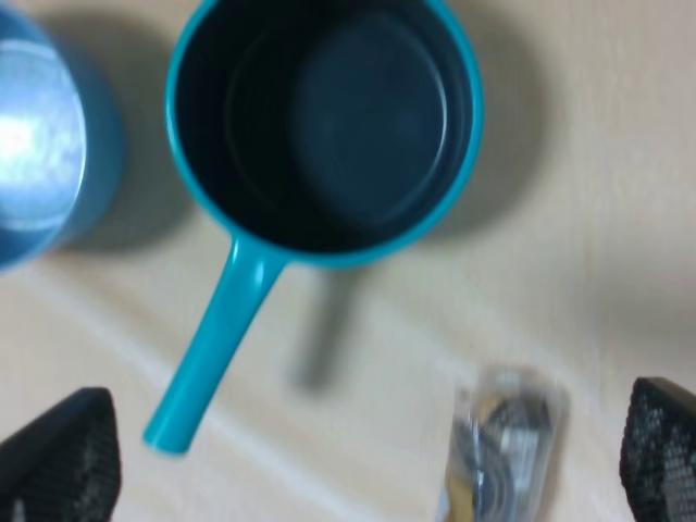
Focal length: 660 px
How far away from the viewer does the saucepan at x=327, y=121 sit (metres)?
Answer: 0.295 metres
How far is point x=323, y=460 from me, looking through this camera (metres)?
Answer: 0.323 metres
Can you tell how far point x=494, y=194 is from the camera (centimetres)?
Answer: 30.0 centimetres
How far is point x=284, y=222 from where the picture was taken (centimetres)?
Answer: 28.9 centimetres
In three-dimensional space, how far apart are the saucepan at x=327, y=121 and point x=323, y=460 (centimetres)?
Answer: 16.2 centimetres
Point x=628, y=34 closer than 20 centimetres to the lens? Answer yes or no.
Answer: no
